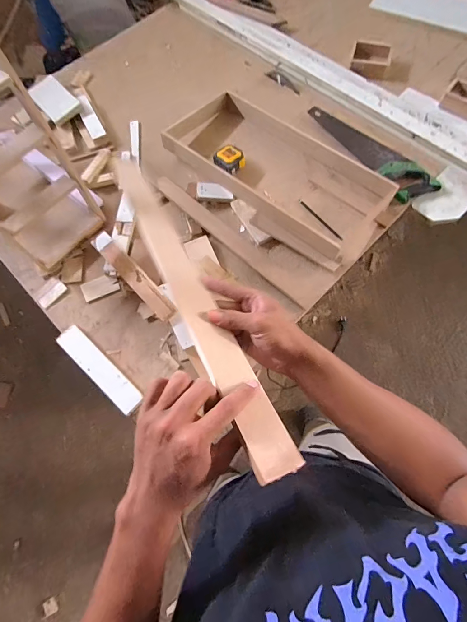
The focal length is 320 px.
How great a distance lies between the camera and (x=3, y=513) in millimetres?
1318

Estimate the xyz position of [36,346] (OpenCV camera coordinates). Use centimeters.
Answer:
(-98.9, 17.8, 162.3)

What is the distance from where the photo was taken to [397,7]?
1157 mm

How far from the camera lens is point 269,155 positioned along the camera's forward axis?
0.950 metres

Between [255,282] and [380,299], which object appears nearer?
[255,282]

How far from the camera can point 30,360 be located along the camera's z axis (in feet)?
5.226

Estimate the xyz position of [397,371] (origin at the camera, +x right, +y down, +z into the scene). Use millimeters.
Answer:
(754, 279, 1482)

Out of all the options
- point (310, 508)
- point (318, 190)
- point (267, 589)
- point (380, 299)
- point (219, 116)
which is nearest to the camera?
point (267, 589)

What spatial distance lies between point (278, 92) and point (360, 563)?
3.943ft

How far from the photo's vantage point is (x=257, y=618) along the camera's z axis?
24.4 cm

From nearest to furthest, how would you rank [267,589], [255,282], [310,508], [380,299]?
[267,589]
[310,508]
[255,282]
[380,299]

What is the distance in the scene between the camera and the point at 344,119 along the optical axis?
0.976 m

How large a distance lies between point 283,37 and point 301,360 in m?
1.231

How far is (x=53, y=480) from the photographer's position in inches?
55.03

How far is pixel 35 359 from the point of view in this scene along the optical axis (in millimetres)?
1599

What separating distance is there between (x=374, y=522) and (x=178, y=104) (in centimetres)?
122.6

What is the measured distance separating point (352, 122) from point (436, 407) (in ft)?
3.983

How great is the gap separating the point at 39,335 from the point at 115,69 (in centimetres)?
123.4

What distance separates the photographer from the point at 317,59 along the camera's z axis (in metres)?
1.064

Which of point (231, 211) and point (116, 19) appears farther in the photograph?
point (116, 19)

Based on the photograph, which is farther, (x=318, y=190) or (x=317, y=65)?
(x=317, y=65)

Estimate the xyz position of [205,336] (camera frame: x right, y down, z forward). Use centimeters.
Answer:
(-3.3, 2.9, 37.5)

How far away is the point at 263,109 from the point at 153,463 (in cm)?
108.3
